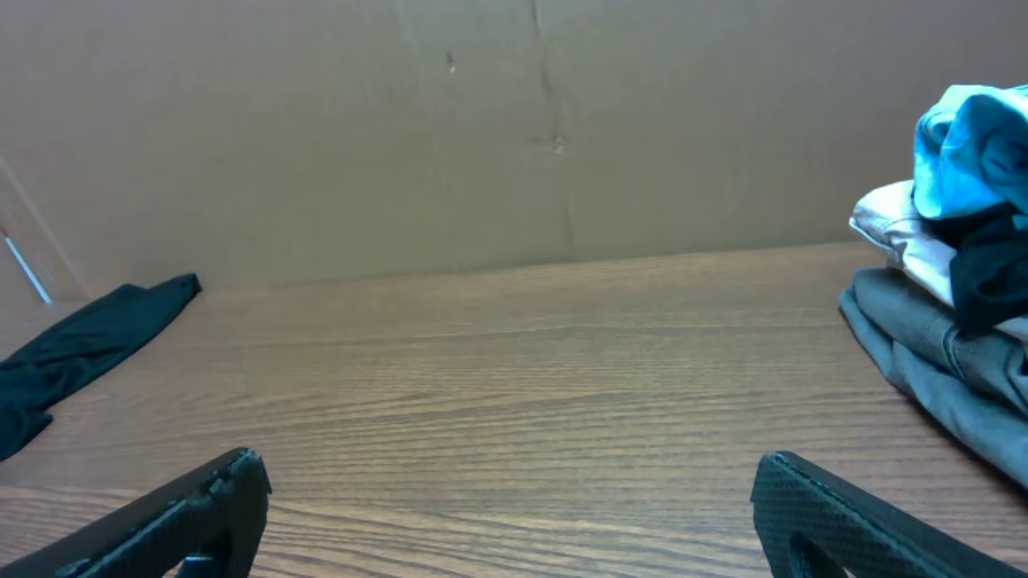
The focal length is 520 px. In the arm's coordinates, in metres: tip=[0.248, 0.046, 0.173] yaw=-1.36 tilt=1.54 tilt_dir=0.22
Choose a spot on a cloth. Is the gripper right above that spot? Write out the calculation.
Cloth: at (972, 129)
Where the gripper would land: below the image
Gap right in the image ≈ 0.264 m
Gap up in the image ≈ 0.238 m
Image right, in the arm's axes = (cos(yaw), sin(yaw)) = (cos(-1.36), sin(-1.36)) = (0.209, -0.978)
Image up, in the arm's axes = (-sin(yaw), cos(yaw)) = (0.978, 0.209)
Move = gap right · image right + gap up · image up = 0.264 · (0.209, -0.978) + 0.238 · (0.978, 0.209) = (0.288, -0.208) m
New position = tip + move = (0.248, 0.046) + (0.288, -0.208) = (0.536, -0.162) m
Distance to move = √(0.288² + (-0.208)²) = 0.355 m
Lined up (within 0.02 m)? 0.355 ≥ 0.02, so no
